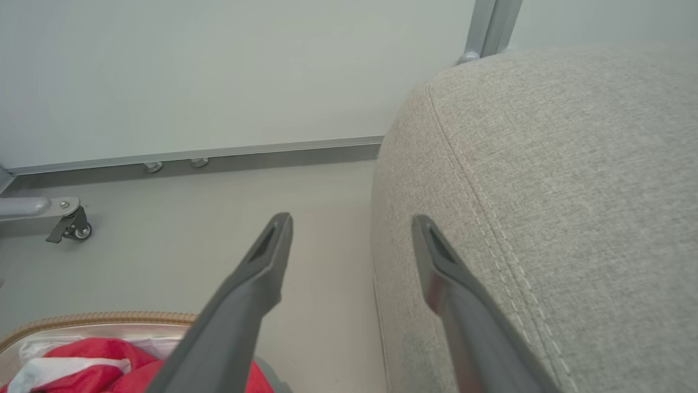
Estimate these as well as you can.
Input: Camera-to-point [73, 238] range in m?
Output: Approx. 0.536 m.
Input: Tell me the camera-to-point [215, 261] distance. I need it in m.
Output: Approx. 0.518 m.
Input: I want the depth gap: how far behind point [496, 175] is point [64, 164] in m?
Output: Approx. 0.428 m.
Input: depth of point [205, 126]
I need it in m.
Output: Approx. 0.571 m.
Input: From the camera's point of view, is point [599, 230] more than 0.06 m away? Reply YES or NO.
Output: YES.
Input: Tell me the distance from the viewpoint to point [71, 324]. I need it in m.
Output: Approx. 0.305 m.
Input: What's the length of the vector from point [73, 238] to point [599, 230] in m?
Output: Approx. 0.752 m.
